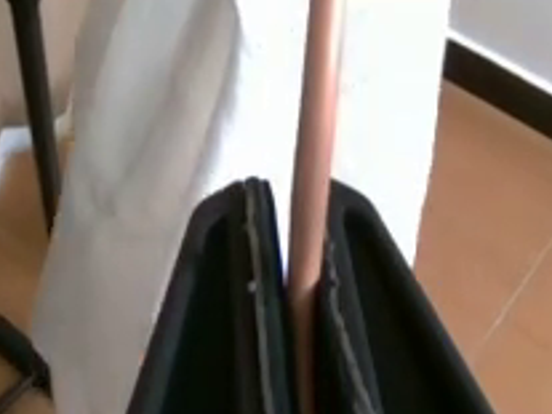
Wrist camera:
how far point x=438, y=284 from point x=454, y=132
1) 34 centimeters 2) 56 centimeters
1
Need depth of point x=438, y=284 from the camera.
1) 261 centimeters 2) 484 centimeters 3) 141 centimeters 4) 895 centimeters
3
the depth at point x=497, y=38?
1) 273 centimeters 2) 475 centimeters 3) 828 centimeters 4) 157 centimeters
4
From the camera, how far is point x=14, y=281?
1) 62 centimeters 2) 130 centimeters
2
